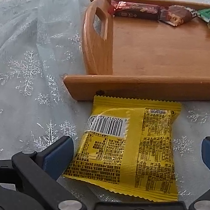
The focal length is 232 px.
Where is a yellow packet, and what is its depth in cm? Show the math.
Pixel: (131, 145)
Endpoints: (78, 144), (172, 152)
Apparent span = √((172 - 78)² + (152 - 144)²) = 94 px
True span ≈ 6.5 cm
Depth = focal length × true span / apparent span = 232 × 6.5 / 94 = 16.0 cm
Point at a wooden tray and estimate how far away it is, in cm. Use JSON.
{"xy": [202, 85], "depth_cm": 21.1}
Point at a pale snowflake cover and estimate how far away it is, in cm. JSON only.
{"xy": [2, 74], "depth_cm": 22.2}
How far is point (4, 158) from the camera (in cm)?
14.6
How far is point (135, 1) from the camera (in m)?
0.401
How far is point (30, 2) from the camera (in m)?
0.372
